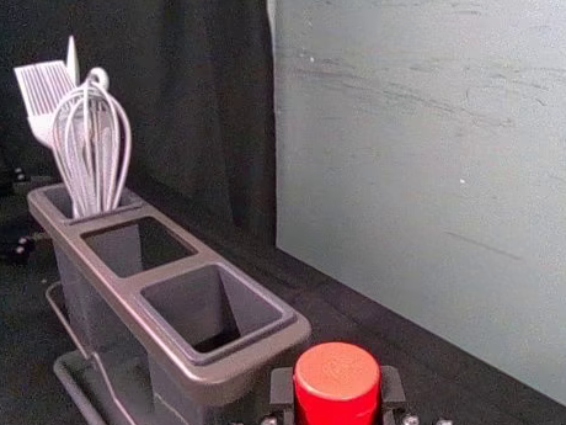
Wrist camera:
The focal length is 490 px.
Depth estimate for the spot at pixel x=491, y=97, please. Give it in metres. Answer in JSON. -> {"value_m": 0.65}
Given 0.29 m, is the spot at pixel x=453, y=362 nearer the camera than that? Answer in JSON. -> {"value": false}
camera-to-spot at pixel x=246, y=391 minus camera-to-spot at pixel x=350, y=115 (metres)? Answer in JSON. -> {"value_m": -0.65}
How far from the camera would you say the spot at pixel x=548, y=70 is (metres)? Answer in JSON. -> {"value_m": 0.59}
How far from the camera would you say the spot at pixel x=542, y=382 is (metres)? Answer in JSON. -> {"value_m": 0.73}
